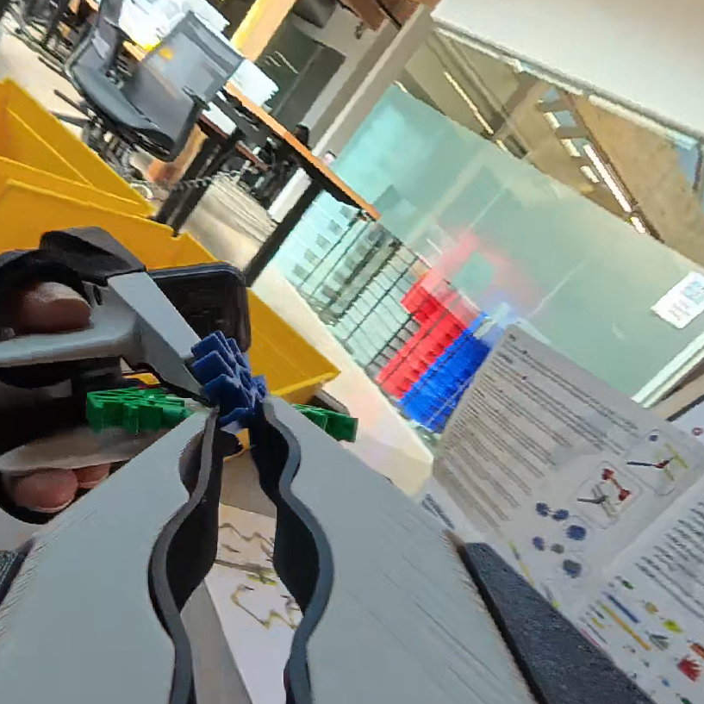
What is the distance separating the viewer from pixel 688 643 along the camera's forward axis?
0.400 metres

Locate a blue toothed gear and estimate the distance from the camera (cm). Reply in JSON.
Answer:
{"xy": [228, 371], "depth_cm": 14.5}

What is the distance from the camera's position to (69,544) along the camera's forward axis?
88mm

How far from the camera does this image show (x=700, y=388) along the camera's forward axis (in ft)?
1.752

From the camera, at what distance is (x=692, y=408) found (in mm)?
525

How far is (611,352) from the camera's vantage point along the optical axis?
14.619ft

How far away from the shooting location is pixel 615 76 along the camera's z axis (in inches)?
205.25

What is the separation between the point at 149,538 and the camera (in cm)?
9.1

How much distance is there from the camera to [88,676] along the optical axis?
67 mm
